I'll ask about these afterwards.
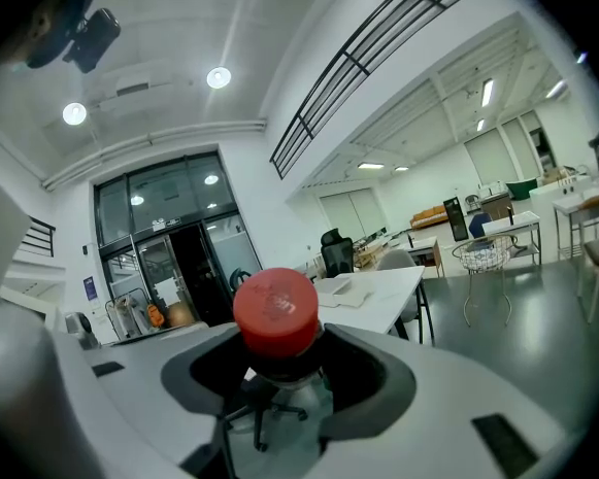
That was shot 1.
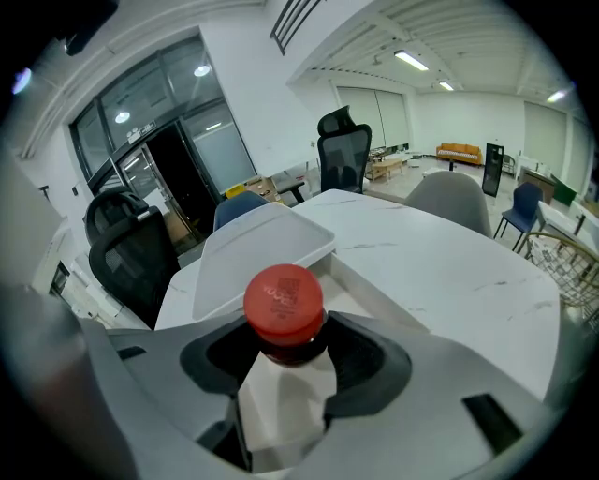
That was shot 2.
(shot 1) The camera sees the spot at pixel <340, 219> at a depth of 16.7 feet.
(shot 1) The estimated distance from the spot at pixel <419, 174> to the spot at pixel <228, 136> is 21.4 feet.
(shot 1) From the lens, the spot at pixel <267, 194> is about 12.5 feet away.
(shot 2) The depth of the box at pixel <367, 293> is 0.4 feet.
